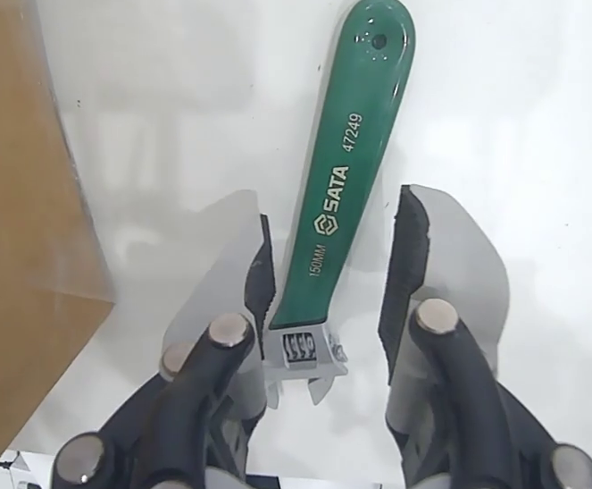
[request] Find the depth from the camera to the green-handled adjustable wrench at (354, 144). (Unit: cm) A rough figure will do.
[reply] The distance from the camera to the green-handled adjustable wrench at (354, 144) is 12 centimeters.
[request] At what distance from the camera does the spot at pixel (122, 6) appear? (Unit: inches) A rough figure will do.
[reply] From where the picture was taken, the spot at pixel (122, 6) is about 5 inches away.
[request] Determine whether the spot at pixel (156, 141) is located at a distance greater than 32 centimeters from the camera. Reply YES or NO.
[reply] NO
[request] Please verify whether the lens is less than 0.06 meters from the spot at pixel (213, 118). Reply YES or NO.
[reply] NO
